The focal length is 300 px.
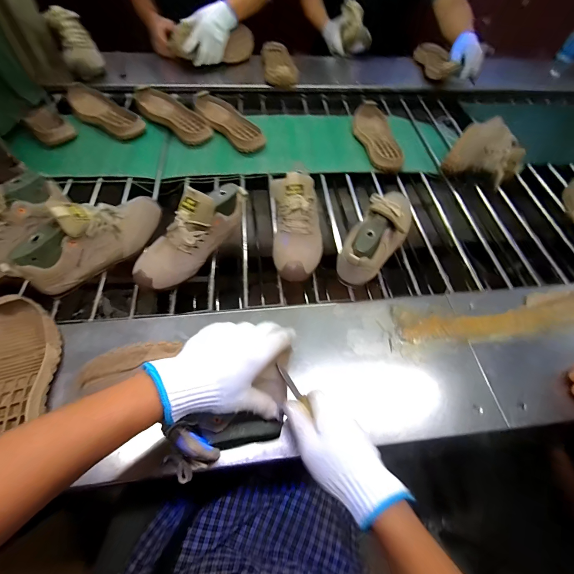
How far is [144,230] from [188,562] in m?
0.559

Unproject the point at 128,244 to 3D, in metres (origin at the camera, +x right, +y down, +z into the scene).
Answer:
(-0.315, -0.085, 0.593)

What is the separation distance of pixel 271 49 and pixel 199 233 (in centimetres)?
88.7

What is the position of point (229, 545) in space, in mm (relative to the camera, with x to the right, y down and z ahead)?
(-87, 393, 452)

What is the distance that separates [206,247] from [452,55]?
3.610ft

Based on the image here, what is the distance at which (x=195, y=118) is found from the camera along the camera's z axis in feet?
2.885

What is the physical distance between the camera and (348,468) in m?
0.330

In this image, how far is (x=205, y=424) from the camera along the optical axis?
380mm

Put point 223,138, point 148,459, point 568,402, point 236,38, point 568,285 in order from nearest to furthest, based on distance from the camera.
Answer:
point 148,459
point 568,402
point 568,285
point 223,138
point 236,38

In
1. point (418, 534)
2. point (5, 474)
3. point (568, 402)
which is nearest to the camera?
point (5, 474)

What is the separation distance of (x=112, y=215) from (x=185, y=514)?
54.3 centimetres

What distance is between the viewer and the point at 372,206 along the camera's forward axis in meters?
0.566

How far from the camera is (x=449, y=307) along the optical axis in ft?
1.831

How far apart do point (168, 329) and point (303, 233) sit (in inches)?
12.10

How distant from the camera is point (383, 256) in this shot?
1.909 feet

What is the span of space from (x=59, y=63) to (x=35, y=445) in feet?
4.278

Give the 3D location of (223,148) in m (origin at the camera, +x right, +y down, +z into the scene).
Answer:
(-0.179, -0.391, 0.836)

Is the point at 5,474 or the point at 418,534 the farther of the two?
the point at 418,534

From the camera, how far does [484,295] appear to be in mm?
585

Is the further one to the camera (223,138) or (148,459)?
(223,138)

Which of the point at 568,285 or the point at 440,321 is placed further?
the point at 568,285

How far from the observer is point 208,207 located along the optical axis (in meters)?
0.541

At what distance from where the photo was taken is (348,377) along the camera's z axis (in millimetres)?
483
